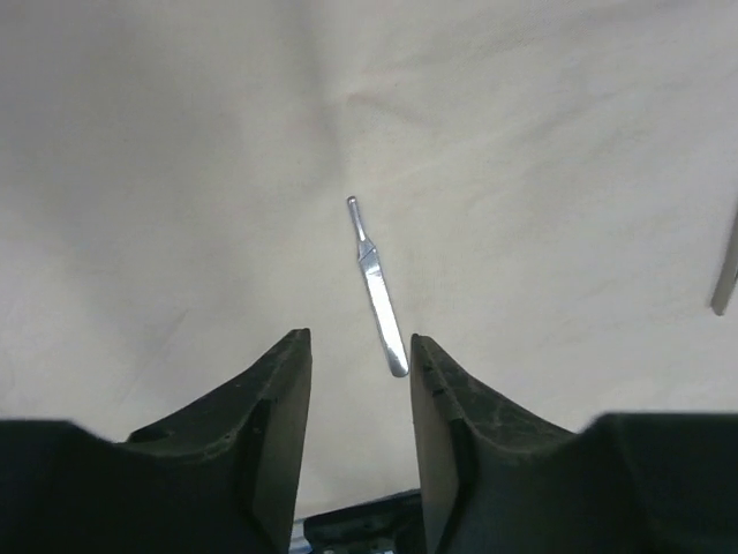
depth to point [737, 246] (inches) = 10.5
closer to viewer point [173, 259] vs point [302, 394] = point [302, 394]
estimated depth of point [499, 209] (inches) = 9.2
